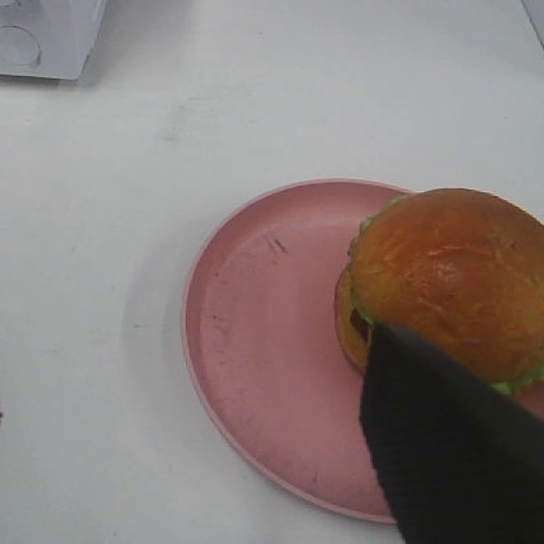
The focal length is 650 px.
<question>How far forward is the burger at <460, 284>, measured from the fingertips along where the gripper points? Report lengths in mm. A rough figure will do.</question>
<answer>136 mm</answer>
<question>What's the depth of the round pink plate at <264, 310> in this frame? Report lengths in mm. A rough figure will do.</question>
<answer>401 mm</answer>
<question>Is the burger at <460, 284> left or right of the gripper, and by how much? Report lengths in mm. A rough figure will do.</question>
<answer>right: 118 mm</answer>
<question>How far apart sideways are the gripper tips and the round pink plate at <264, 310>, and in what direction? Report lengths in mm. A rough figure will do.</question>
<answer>right: 58 mm</answer>
